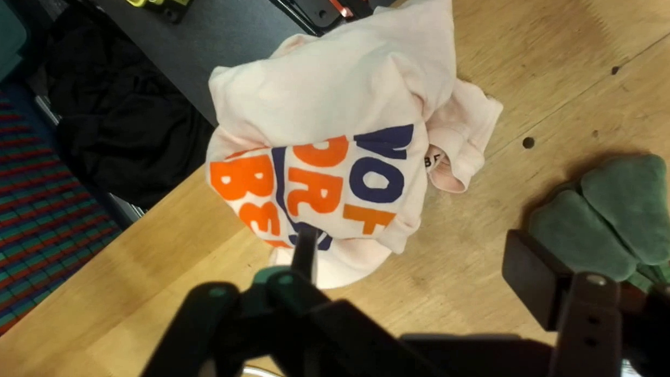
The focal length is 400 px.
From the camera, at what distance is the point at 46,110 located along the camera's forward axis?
1278 millimetres

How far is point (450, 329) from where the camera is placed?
366 millimetres

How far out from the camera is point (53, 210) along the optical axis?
106.5 centimetres

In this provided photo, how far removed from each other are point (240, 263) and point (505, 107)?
0.27m

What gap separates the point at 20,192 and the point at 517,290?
4.005 ft

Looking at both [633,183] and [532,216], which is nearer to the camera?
[633,183]

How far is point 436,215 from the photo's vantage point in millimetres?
342

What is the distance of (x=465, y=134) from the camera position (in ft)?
1.04

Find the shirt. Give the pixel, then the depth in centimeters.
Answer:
[326,103], 23.9 centimeters

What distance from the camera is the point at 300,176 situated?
0.24 meters

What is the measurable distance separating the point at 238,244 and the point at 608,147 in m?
0.32

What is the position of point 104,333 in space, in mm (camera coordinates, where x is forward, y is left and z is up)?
(420, 243, -153)

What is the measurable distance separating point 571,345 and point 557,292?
47 mm

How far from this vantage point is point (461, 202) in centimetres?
33.7

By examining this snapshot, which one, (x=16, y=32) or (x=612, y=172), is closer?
(x=612, y=172)

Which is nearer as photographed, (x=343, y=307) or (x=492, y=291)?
(x=343, y=307)

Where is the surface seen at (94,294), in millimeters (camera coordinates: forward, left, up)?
(410, 247, -109)

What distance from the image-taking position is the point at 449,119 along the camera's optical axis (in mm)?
318
